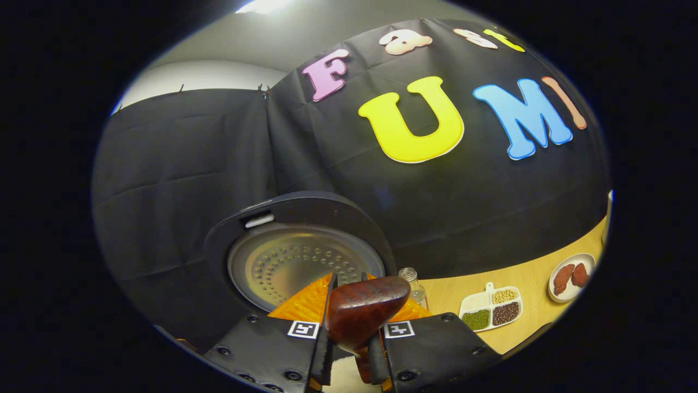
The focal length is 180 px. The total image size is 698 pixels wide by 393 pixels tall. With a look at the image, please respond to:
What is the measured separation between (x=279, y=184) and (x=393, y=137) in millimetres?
478

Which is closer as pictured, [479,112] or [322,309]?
[322,309]

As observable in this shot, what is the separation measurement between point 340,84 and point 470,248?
831mm

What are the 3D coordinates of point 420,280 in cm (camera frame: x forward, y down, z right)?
(50.0, 30.7, 23.5)

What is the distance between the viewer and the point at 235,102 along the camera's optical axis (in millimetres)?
687

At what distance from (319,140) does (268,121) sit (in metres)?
0.33

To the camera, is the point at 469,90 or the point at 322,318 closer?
the point at 322,318

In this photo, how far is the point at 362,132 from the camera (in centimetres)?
55.0

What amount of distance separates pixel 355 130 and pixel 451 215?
44.6cm

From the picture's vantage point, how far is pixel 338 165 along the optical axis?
23.54 inches

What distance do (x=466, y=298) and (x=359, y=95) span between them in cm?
81.0

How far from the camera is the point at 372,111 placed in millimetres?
517

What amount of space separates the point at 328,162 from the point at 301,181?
124 mm

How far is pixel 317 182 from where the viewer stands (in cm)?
61.2

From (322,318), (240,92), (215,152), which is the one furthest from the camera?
(240,92)

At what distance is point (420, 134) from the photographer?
0.46m

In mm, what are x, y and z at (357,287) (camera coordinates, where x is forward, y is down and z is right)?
(62, 39, 2)

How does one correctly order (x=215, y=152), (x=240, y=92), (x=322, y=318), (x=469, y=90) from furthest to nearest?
(x=240, y=92)
(x=215, y=152)
(x=469, y=90)
(x=322, y=318)

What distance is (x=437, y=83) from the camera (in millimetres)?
398

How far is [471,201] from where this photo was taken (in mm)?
417

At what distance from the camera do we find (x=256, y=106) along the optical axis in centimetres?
70.6

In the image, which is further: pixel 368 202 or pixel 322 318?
pixel 368 202

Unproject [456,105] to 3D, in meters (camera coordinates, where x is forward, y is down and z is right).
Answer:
(0.391, -0.333, 0.326)
